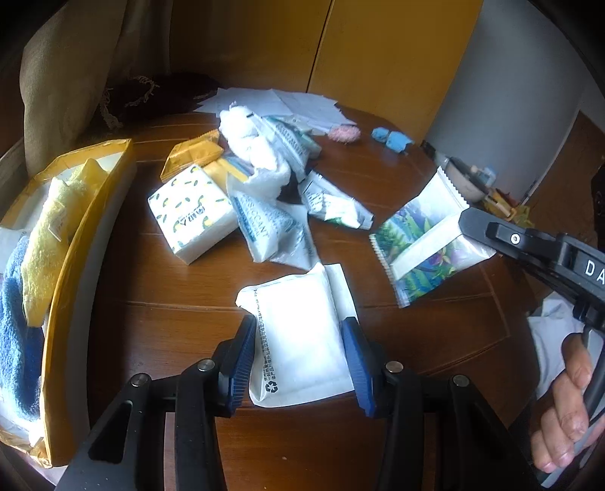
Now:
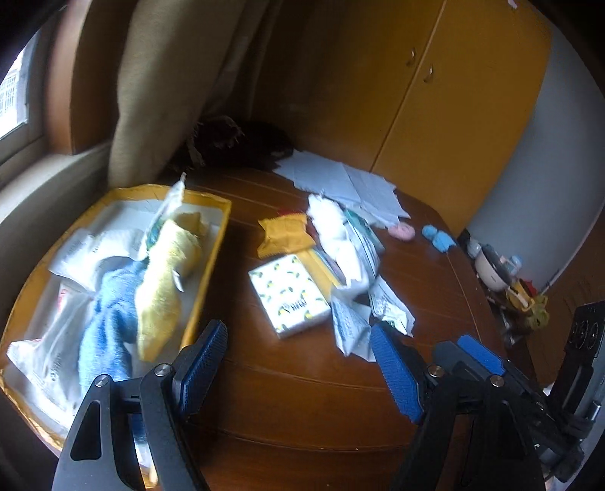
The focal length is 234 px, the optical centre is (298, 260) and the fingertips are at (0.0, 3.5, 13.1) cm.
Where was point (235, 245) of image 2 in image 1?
[143, 183]
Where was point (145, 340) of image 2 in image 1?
[28, 301]
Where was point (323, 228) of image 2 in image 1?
[229, 131]
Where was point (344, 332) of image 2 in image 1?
[253, 231]
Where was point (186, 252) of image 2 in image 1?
[65, 200]
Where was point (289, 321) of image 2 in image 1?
[185, 236]
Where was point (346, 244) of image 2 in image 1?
[258, 140]
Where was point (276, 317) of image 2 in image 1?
[172, 235]
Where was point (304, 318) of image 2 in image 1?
[203, 227]
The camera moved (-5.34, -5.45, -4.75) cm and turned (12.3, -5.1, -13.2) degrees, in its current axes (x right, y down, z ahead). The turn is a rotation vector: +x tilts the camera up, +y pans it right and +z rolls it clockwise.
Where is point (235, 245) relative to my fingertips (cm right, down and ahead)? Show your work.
Match in image 1: (143, 183)
Lens distortion: too large to triangulate
Depth ≈ 28.4 cm
Right of the camera ≈ -8.0 cm
Down from the camera ≈ -1.9 cm
Offset = (right, down, depth) − fingertips = (-8.0, -1.9, 28.4) − (0.0, 3.5, 13.1) = (-8.0, -5.4, 15.3) cm
Between the fingers? no
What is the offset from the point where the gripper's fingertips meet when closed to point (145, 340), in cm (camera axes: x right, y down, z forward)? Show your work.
Match in image 1: (28, 301)
Lens distortion: too large to triangulate
Depth ≈ 12.2 cm
Right of the camera ≈ -10.0 cm
Down from the camera ≈ 5.3 cm
Offset = (right, down, depth) − fingertips = (-10.0, 5.3, 12.2) − (0.0, 3.5, 13.1) = (-10.0, 1.8, -0.9) cm
Between the fingers? no
